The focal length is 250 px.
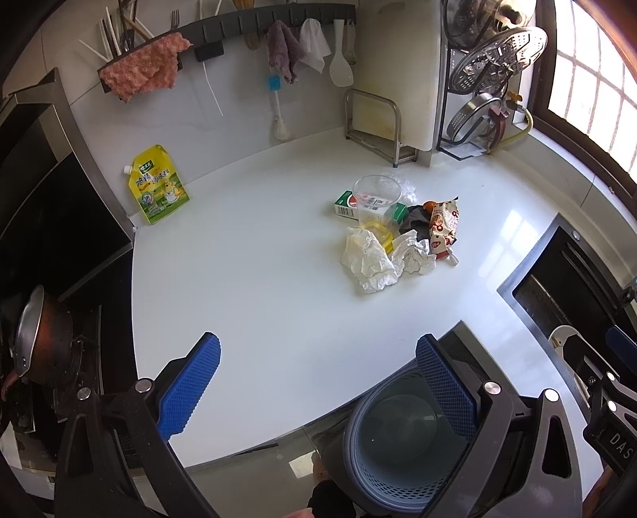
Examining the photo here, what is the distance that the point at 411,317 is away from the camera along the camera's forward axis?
0.319 metres

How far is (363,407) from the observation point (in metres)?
0.310

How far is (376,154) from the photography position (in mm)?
594

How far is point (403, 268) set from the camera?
1.185 feet

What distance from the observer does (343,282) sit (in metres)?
0.365

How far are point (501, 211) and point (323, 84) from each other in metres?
0.549

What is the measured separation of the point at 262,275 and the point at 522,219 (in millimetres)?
583

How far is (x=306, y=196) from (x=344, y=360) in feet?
1.128

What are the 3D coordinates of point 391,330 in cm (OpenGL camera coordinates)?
(9.8, -8.6, -31.1)

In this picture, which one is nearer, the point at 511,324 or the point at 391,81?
the point at 511,324

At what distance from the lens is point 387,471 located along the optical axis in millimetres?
369

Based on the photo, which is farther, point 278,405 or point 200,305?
point 200,305

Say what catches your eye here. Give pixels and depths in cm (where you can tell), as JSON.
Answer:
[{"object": "white counter", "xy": [247, 279], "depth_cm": 38.5}, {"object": "yellow refill pouch", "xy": [157, 185], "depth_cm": 48.1}, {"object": "cutting board rack", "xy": [398, 133], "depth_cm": 47.4}, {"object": "clear plastic cup", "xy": [376, 195]}, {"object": "printed snack wrapper", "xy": [444, 227], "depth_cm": 35.2}, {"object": "pan", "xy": [36, 339]}]

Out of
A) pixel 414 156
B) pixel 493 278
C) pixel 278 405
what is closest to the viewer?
pixel 278 405

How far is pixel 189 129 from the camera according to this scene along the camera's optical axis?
454 mm

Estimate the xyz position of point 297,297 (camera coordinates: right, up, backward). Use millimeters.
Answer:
(-31, -45, -357)

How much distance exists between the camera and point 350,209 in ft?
1.400

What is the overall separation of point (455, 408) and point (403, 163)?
0.607 m
